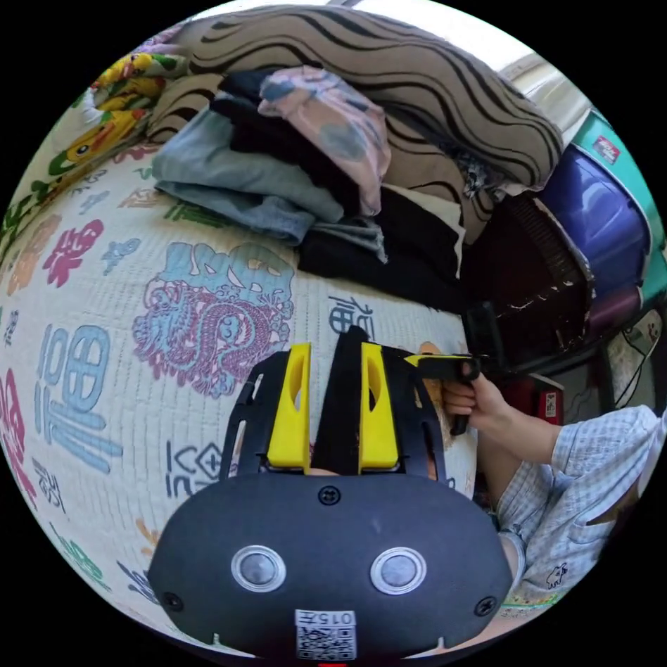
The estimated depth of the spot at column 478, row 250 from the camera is 595 mm.
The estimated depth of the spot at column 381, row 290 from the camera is 315 mm.
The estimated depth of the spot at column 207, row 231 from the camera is 218 mm.
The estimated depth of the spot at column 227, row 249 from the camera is 221 mm.
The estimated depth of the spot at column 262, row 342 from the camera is 195 mm.
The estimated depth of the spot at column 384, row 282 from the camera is 314 mm.
